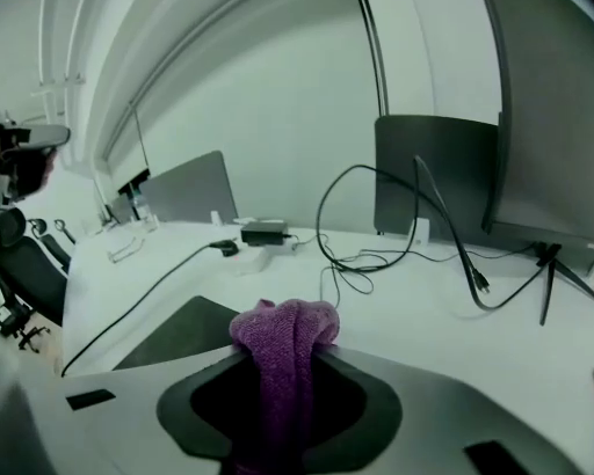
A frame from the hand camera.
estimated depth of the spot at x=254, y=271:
12.6 in.
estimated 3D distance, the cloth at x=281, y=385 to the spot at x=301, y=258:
11.1 in.
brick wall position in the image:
Not in frame.
